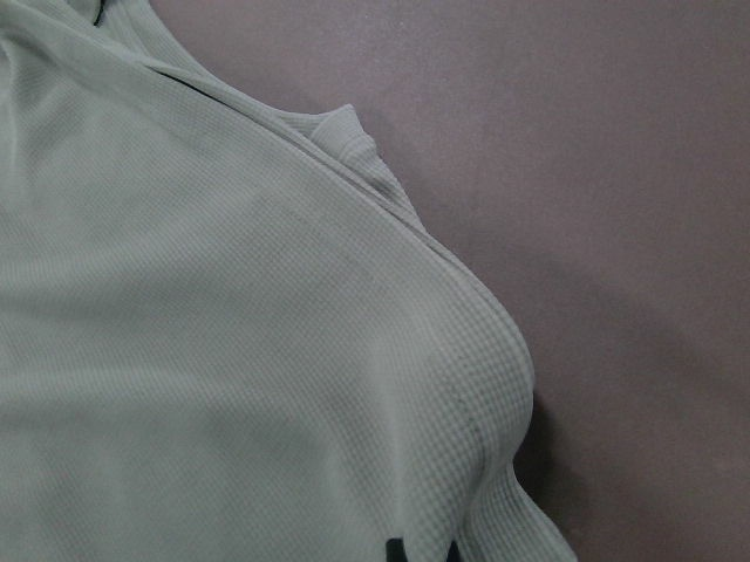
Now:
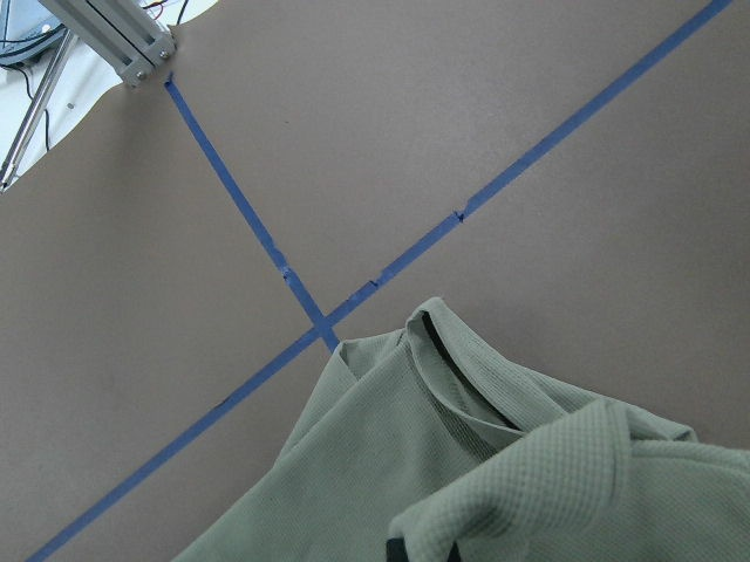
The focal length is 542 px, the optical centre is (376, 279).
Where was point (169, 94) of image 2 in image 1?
out of view
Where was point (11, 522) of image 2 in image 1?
out of view
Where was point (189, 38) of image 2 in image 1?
out of view
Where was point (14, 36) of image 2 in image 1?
out of view
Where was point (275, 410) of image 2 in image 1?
out of view
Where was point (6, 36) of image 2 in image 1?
out of view
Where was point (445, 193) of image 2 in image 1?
out of view
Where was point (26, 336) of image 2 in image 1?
out of view
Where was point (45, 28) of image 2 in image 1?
out of view
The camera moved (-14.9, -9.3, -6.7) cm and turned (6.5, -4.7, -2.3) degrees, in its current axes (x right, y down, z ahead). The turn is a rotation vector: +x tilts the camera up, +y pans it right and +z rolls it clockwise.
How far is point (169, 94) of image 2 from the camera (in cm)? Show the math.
Same point in image 1: out of view, so can't triangulate
Depth: about 56.0 cm
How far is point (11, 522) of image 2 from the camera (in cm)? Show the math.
Same point in image 1: out of view, so can't triangulate
Depth: about 43.4 cm
